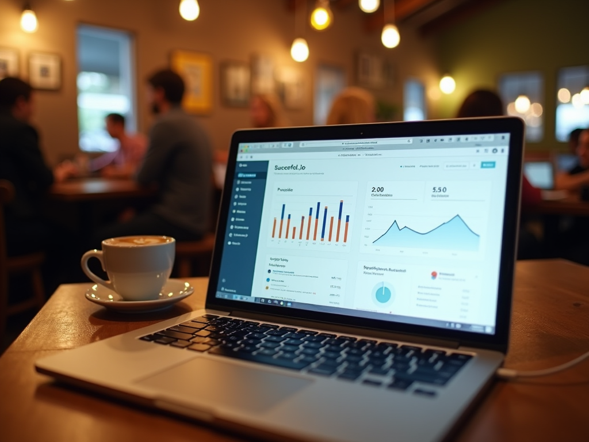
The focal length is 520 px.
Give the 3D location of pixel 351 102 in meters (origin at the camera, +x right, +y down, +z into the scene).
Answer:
(0.34, -0.71, 3.13)

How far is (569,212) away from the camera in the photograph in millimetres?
2518

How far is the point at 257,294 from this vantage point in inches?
28.0

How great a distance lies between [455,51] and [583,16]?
1.92 metres

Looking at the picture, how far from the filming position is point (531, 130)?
7.62m

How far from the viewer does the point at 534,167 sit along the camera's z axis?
14.4 ft

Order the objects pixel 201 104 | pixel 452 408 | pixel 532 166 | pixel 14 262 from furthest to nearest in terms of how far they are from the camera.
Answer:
1. pixel 201 104
2. pixel 532 166
3. pixel 14 262
4. pixel 452 408

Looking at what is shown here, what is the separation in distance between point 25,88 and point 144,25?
2379 millimetres

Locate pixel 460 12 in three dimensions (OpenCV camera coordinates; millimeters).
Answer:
(2529, -3177, 7938)

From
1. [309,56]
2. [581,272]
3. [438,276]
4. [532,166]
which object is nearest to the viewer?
[438,276]

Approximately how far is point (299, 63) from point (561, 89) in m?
3.76

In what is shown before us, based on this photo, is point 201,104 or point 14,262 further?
point 201,104

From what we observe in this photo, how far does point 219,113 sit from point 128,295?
5.07 meters

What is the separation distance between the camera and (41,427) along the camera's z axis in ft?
1.41

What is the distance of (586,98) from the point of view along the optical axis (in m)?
5.90

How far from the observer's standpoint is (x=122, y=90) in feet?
16.5

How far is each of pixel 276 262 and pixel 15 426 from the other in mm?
364

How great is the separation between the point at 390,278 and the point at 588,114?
25.4 feet

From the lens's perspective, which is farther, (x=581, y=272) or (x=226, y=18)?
(x=226, y=18)

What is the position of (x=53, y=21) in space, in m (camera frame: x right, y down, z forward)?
(-2.00, -1.66, 4.33)

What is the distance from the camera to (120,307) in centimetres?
75

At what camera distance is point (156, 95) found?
2834mm
